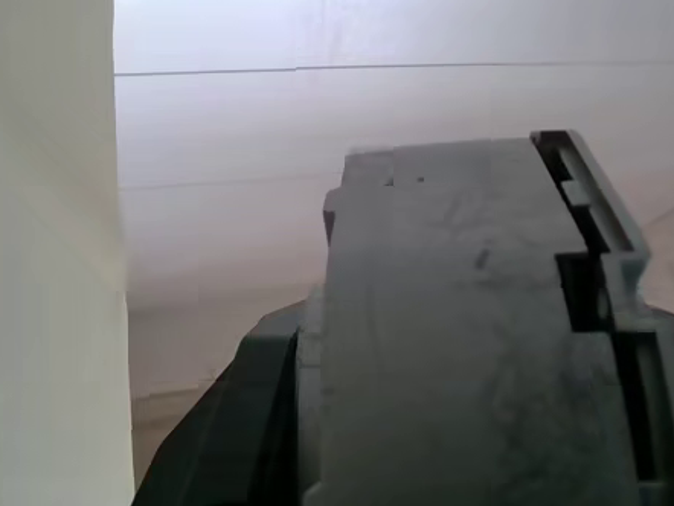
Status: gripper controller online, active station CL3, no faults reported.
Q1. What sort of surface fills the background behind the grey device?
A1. A pale, plain surface with thin lines

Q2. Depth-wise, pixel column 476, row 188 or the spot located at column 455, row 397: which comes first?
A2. the spot located at column 455, row 397

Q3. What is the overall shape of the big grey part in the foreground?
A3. Boxy, with straight edges

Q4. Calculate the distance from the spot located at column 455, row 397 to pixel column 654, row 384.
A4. 23mm

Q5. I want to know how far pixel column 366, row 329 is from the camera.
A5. 72mm

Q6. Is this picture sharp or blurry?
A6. Blurry

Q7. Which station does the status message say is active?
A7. The active station is CL3.

